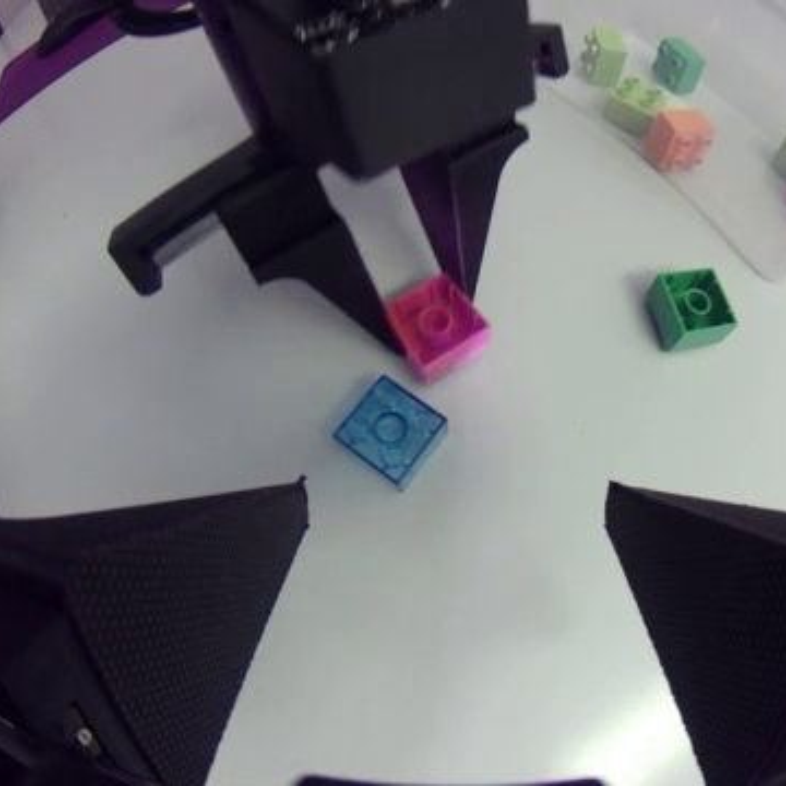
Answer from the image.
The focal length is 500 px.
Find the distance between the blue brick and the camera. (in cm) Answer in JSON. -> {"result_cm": 18.3}
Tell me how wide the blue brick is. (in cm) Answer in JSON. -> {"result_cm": 3.4}
